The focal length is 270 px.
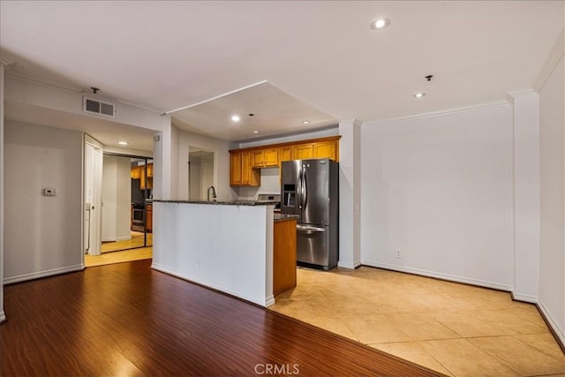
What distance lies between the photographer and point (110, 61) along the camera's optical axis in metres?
2.58

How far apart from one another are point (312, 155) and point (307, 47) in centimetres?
273

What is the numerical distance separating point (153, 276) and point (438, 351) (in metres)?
3.63

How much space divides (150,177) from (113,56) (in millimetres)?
5167

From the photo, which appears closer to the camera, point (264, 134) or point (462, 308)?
point (462, 308)

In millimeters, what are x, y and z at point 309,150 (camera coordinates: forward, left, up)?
(4996, -496, 700)

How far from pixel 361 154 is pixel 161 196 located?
11.2ft

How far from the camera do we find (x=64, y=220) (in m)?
4.14

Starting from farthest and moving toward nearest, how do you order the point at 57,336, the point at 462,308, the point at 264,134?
the point at 264,134 → the point at 462,308 → the point at 57,336

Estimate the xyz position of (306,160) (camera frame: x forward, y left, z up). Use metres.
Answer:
(4.60, -0.41, 0.48)

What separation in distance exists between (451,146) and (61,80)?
5006 millimetres

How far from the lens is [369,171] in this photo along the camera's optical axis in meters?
4.64

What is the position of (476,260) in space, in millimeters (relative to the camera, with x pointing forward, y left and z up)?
(3701, -2647, -989)

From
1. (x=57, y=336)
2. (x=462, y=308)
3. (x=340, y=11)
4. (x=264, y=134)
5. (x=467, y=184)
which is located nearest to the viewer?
(x=340, y=11)

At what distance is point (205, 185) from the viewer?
7.71 metres

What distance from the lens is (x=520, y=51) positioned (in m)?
2.35

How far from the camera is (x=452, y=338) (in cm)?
234

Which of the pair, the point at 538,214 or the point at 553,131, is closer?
the point at 553,131

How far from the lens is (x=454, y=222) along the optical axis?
387cm

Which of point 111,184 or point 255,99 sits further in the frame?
point 111,184

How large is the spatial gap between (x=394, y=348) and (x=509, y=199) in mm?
2667

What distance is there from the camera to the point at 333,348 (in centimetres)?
218

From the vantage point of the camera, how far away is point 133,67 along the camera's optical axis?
107 inches
